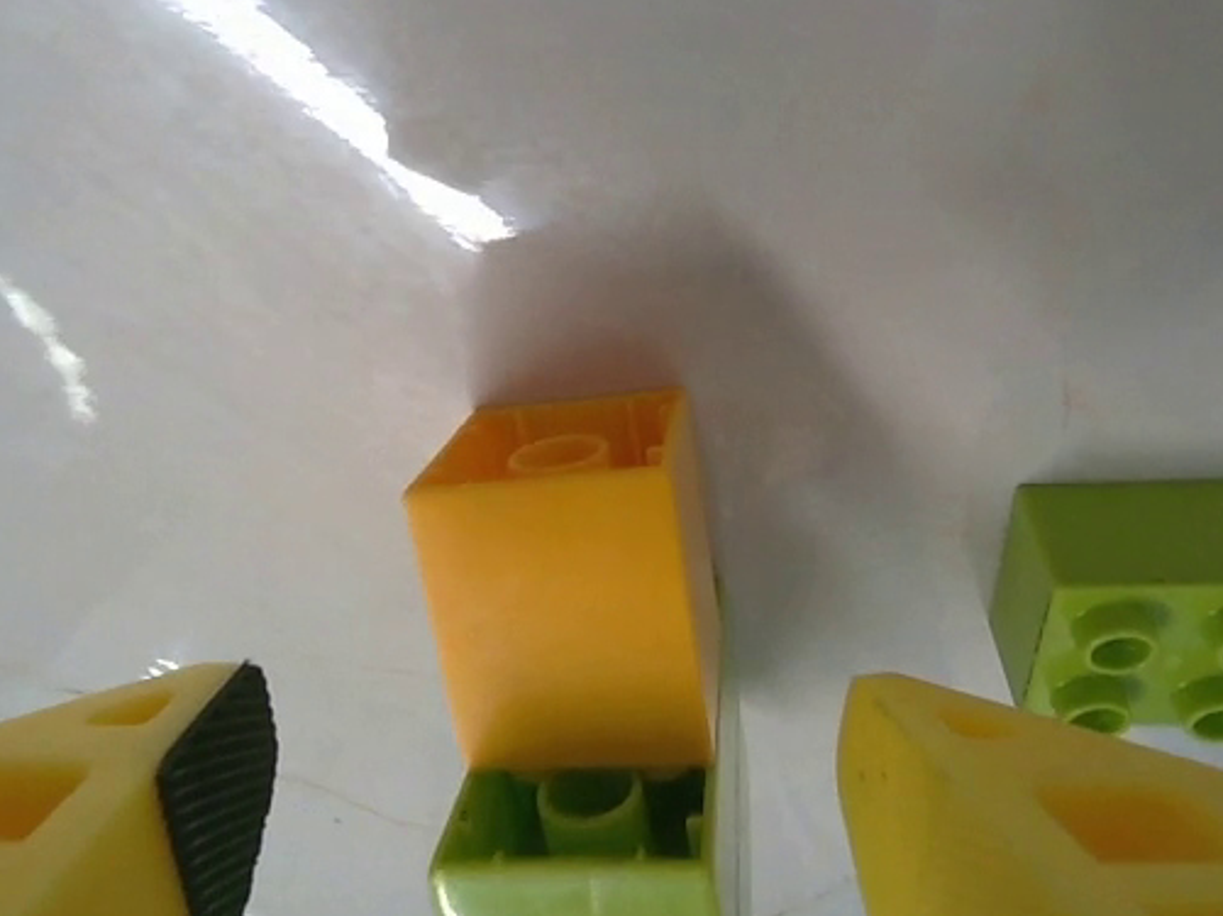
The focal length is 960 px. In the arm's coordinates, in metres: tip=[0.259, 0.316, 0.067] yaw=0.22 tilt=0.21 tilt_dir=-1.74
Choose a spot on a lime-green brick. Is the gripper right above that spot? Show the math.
Lime-green brick: pixel (582, 868)
Where the gripper would land: (566, 566)
Error right in the picture: about 0.004 m
Error up in the picture: about -0.020 m
Picture right, in the arm's axes = (cos(yaw), sin(yaw)) = (cos(0.22), sin(0.22)) = (0.976, 0.218)
Picture up, in the arm's axes = (-sin(yaw), cos(yaw)) = (-0.218, 0.976)
Move = error right * picture right + error up * picture up = 0.004 * (0.976, 0.218) + (-0.020) * (-0.218, 0.976) = (0.008, -0.019) m
Goal = tip + move = (0.259, 0.316) + (0.008, -0.019) = (0.267, 0.297) m
Distance to move = sqrt(0.008^2 + (-0.019)^2) = 0.021 m
Lined up (within 0.02 m)? 0.021 >= 0.02, so no
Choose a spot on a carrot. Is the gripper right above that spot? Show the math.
Carrot: pixel (570, 685)
Where the gripper would land: (566, 566)
Error right in the picture: about 0.002 m
Error up in the picture: about -0.015 m
Picture right, in the arm's axes = (cos(yaw), sin(yaw)) = (cos(0.22), sin(0.22)) = (0.976, 0.218)
Picture up, in the arm's axes = (-sin(yaw), cos(yaw)) = (-0.218, 0.976)
Move = error right * picture right + error up * picture up = 0.002 * (0.976, 0.218) + (-0.015) * (-0.218, 0.976) = (0.005, -0.014) m
Goal = tip + move = (0.259, 0.316) + (0.005, -0.014) = (0.264, 0.302) m
Distance to move = sqrt(0.005^2 + (-0.014)^2) = 0.015 m
Lined up (within 0.02 m)? 0.015 < 0.02, so yes
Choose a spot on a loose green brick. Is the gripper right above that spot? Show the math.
Loose green brick: pixel (1150, 599)
Where the gripper would land: (566, 566)
Error right in the picture: about 0.075 m
Error up in the picture: about -0.016 m
Picture right, in the arm's axes = (cos(yaw), sin(yaw)) = (cos(0.22), sin(0.22)) = (0.976, 0.218)
Picture up, in the arm's axes = (-sin(yaw), cos(yaw)) = (-0.218, 0.976)
Move = error right * picture right + error up * picture up = 0.075 * (0.976, 0.218) + (-0.016) * (-0.218, 0.976) = (0.077, 0.001) m
Goal = tip + move = (0.259, 0.316) + (0.077, 0.001) = (0.336, 0.317) m
Distance to move = sqrt(0.077^2 + 0.001^2) = 0.077 m
Lined up (within 0.02 m)? 0.077 >= 0.02, so no
